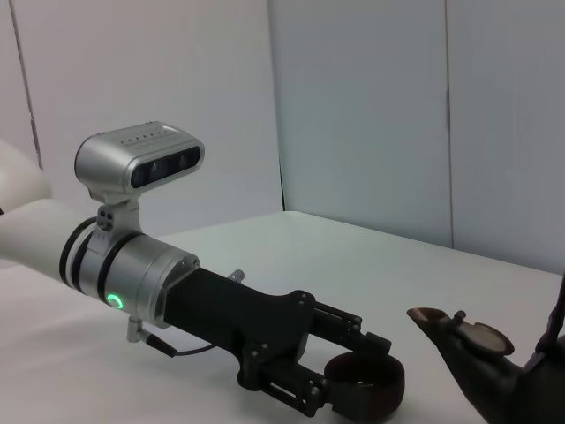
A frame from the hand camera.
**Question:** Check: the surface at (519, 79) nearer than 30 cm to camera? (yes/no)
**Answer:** no

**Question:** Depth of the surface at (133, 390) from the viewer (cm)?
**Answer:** 40.5 cm

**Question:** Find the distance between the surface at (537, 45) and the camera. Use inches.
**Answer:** 21.9 in

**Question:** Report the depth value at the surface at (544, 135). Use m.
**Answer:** 0.571 m

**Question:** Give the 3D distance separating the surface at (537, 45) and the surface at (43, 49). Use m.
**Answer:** 0.630 m

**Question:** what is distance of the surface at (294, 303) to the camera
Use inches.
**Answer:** 13.9 in

